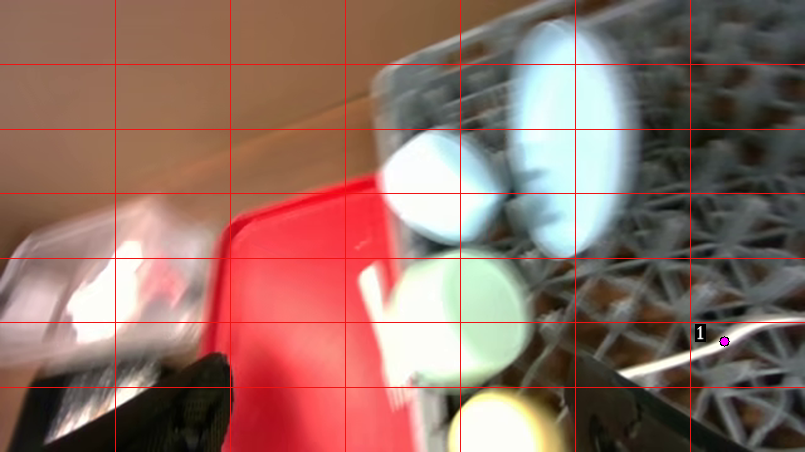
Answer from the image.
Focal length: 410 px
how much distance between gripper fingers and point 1 0.345 metres
